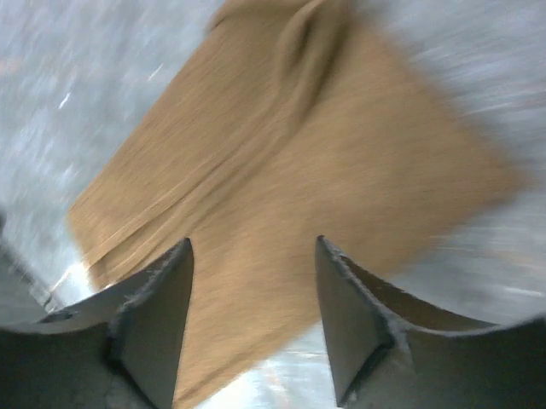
1. In this photo, does the point at 148,126 lie less than 100 mm from the point the shot was taken from? Write 1 for yes and 0 for no.
0
2. Say the depth of the point at 327,92. I need it in mm. Leave out the unit.
193
3. Does the point at 379,25 appear deeper in the image than the point at 206,207? Write 1 for yes and 0 for no.
0
4. Now determine: the point at 2,151 or the point at 513,67, which is farther from the camera?
point at 2,151
5. Tell me how far into the scene the point at 384,118 sits, measured from the camera. I need it in mm. Leave out the unit.
181
6. Find the real distance, not the image one, between the point at 384,118 and the point at 379,25. I need it in mm. Leave out the unit.
45
7. Judging from the image, how far is the point at 148,126 from the point at 513,67 (mm)? Leave out the unit.
196
